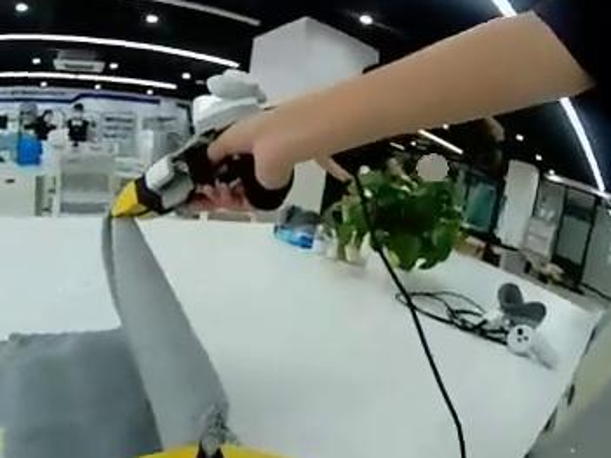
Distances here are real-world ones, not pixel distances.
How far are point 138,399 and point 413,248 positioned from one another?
706mm

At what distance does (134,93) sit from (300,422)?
6.302 meters

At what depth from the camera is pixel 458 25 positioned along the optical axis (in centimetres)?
318.4

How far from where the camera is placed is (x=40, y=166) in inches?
105.44

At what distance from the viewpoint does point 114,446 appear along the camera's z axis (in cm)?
24.0

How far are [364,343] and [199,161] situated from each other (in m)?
0.398

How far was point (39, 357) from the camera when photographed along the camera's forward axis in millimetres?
318

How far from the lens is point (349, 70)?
3.837 meters

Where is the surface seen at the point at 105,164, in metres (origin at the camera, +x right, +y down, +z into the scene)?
(-1.521, -0.546, 2.549)

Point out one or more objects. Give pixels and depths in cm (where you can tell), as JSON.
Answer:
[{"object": "grey towel", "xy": [72, 422], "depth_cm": 24.7}, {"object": "potted plant", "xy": [402, 216], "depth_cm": 89.5}, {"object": "black cable", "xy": [436, 370]}]

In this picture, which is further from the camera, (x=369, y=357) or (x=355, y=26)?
(x=355, y=26)

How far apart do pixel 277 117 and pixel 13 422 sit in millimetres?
356

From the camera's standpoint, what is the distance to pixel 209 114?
0.336m

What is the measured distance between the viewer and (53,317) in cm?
41.2

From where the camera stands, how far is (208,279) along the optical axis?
70.4 centimetres

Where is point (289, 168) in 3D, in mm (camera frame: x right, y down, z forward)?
(-12, -51, 309)

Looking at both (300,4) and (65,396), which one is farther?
(300,4)
